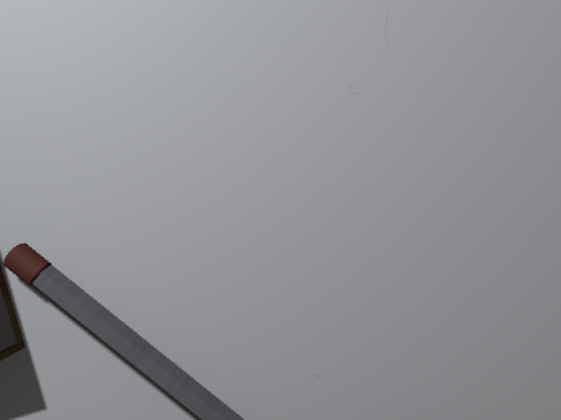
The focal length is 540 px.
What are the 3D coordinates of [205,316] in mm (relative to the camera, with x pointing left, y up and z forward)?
(27, -38, 190)

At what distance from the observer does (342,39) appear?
195 mm

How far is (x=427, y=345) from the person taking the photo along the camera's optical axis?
194 mm

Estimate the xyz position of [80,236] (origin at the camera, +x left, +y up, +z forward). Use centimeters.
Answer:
(7.1, -0.9, 18.9)

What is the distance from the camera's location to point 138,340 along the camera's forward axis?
0.598 feet

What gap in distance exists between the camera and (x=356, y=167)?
0.194 meters

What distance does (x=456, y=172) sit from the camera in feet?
0.642

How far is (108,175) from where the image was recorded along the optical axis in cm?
19.0

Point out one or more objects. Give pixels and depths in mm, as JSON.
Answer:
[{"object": "pencil", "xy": [151, 363], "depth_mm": 180}]

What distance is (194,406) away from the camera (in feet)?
0.590

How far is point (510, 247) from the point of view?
196 millimetres
